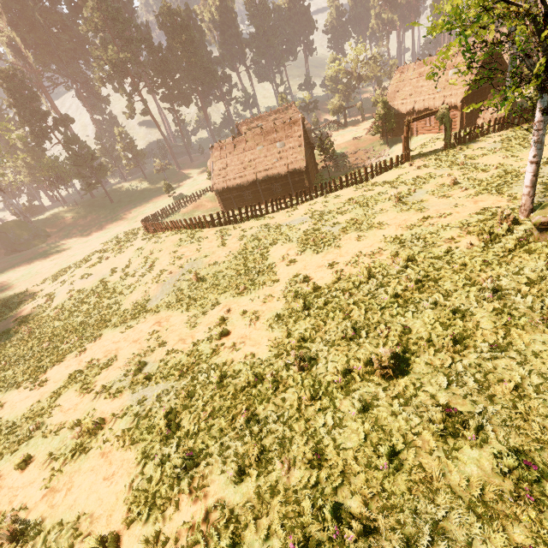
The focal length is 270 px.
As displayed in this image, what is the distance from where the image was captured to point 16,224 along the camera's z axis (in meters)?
49.3

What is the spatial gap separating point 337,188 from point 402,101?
20970 millimetres

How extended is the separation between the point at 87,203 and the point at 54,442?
62524mm

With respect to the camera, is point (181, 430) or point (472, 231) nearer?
point (181, 430)

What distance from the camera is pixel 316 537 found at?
4566 mm

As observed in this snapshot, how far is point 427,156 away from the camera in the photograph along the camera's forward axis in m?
25.1

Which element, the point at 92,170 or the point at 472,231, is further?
the point at 92,170

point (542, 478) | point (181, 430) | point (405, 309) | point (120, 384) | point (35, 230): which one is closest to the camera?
point (542, 478)

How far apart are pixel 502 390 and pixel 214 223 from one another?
22236 millimetres

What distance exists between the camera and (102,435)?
373 inches

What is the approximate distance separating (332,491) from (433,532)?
5.65 ft

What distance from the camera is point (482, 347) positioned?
6578 millimetres

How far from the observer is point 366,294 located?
1122 centimetres

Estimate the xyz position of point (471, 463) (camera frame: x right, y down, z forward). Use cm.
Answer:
(343, 329, 476)

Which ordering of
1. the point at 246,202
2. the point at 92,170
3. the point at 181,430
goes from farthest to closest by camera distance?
the point at 92,170, the point at 246,202, the point at 181,430

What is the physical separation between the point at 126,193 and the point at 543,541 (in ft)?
233

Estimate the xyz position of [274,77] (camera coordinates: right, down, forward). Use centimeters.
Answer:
(12, -5724, 7981)

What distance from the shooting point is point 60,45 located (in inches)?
2406

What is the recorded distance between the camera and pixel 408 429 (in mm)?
5750

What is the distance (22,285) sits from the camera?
101ft

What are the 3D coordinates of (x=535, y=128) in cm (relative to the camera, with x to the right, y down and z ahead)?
(933, -518, 977)

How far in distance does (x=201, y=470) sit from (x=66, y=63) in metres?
89.2

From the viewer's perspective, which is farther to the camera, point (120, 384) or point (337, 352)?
point (120, 384)
